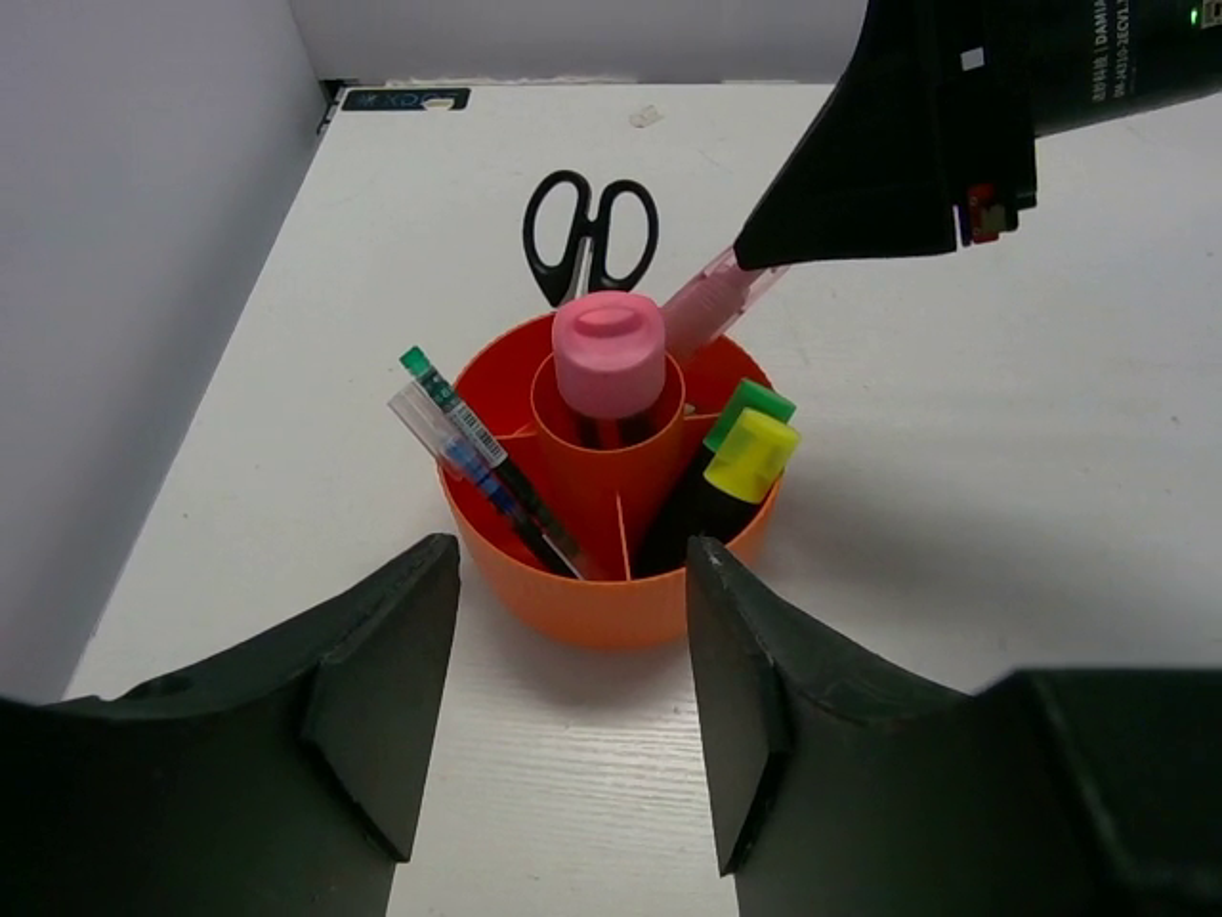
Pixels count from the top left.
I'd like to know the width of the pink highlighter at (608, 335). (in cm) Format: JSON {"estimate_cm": 4.1}
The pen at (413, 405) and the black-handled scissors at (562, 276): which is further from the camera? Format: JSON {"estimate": "black-handled scissors"}
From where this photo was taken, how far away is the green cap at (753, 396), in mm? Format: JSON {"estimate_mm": 303}
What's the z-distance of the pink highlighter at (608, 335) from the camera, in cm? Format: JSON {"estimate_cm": 26.9}
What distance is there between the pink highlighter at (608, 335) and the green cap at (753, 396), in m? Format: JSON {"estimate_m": 0.071}
